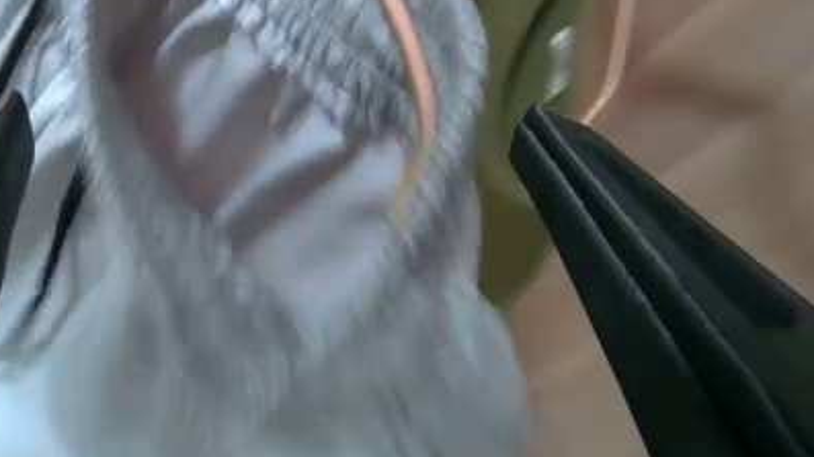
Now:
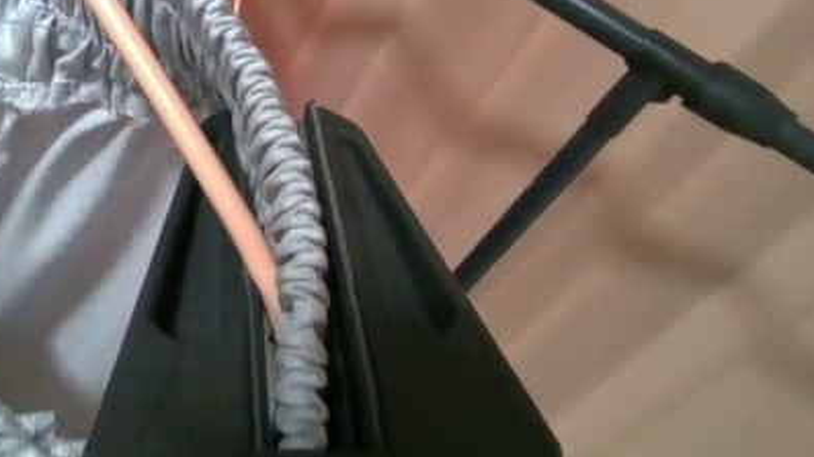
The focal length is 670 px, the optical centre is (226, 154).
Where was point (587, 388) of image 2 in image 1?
out of view
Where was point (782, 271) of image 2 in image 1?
out of view
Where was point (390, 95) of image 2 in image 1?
[711, 188]
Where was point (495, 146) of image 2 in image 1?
out of view
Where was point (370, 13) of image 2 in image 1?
[719, 89]
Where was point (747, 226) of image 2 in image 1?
out of view
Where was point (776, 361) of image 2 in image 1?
out of view
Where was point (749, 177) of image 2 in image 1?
out of view
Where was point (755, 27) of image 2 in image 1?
out of view
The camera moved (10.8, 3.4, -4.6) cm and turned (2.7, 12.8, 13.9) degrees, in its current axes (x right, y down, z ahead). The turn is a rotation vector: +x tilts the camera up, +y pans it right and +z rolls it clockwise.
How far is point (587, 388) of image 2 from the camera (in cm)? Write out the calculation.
In image 1: out of view, so can't triangulate
Depth ≈ 73.3 cm
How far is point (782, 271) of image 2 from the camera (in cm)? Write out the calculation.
In image 1: out of view, so can't triangulate
Depth ≈ 58.9 cm
